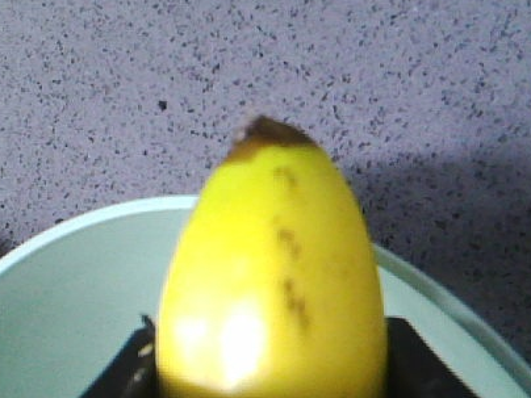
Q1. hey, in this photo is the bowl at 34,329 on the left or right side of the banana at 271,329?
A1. left

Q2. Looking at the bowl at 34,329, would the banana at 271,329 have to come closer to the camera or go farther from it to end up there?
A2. farther

